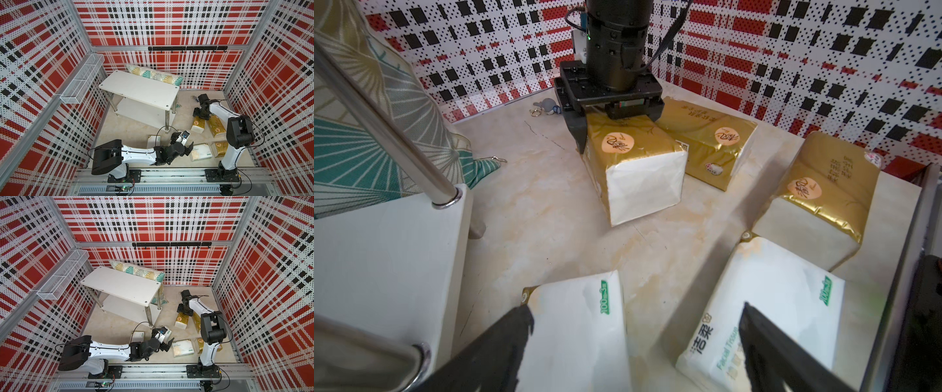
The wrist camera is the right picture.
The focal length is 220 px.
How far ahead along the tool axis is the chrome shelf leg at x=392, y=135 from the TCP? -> About 125 mm.
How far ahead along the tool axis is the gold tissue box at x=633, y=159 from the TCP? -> About 116 mm.
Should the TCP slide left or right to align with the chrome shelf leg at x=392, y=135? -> The answer is left.
